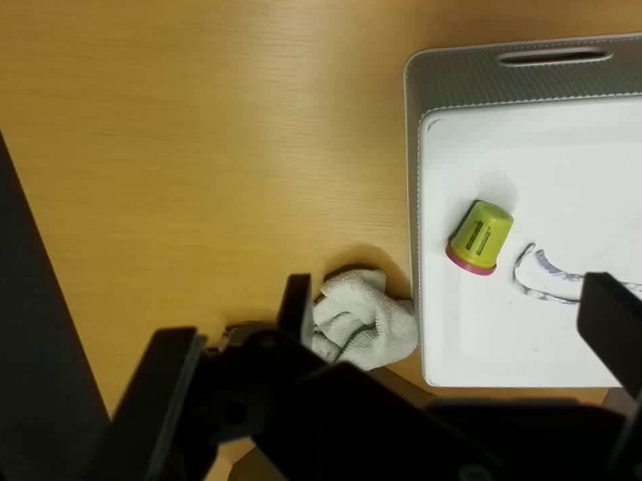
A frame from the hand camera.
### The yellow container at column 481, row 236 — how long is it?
Probably 66 millimetres.

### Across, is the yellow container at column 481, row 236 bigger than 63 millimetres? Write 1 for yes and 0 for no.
0

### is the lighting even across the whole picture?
no, there's a soft glare near the top while the bottom and left edge are very dark.

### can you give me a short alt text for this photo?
a wrist camera view of a wooden table with a crumpled cloth next to a white-bottomed tray holding a small yellow-green cup-shaped item.

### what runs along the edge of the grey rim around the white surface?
a line of small stitch-like marks

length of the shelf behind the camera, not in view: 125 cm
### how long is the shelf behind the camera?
the shelf behind the camera is 125 cm long.

